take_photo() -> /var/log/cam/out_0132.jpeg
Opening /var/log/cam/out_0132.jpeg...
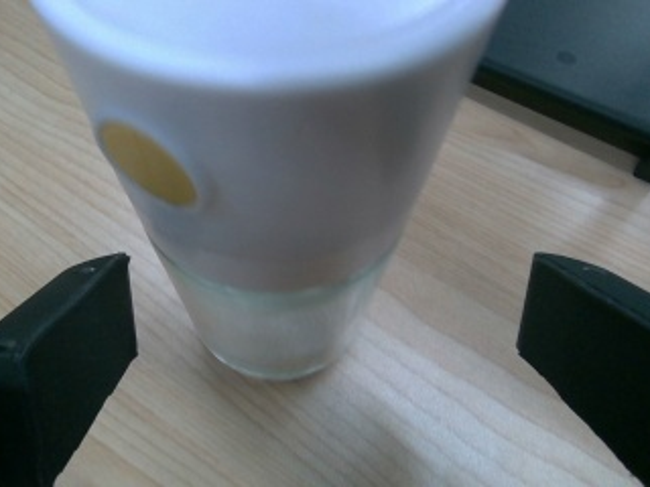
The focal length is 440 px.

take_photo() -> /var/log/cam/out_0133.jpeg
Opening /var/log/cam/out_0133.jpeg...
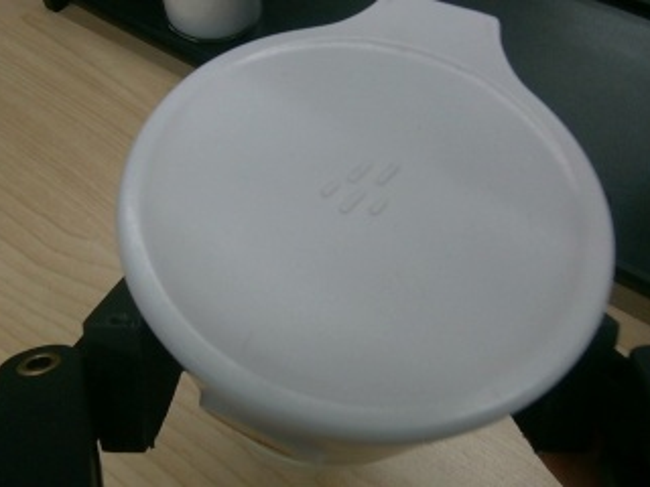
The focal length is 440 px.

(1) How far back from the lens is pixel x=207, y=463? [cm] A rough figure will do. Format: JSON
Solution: {"answer_cm": 16}
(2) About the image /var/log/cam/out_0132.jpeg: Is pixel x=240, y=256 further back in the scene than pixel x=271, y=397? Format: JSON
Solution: {"answer": false}
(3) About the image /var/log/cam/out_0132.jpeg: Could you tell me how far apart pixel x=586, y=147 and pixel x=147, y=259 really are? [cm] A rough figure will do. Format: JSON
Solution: {"answer_cm": 21}
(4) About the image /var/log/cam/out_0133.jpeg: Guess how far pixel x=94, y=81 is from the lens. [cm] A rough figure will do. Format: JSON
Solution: {"answer_cm": 24}
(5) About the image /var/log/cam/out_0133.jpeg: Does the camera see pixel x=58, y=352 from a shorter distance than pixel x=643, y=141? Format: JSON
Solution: {"answer": true}
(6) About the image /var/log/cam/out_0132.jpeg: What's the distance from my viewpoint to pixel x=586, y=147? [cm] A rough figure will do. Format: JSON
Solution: {"answer_cm": 22}
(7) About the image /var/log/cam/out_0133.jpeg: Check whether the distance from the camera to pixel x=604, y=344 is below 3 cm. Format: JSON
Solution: {"answer": false}
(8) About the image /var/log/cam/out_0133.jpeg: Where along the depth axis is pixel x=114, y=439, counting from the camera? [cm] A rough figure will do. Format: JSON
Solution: {"answer_cm": 7}
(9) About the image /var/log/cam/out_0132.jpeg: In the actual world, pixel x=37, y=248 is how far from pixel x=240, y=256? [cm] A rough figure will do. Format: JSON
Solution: {"answer_cm": 14}
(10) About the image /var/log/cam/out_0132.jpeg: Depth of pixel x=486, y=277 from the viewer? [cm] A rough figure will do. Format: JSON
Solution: {"answer_cm": 18}
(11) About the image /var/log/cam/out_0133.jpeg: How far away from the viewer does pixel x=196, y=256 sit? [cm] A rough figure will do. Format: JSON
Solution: {"answer_cm": 6}
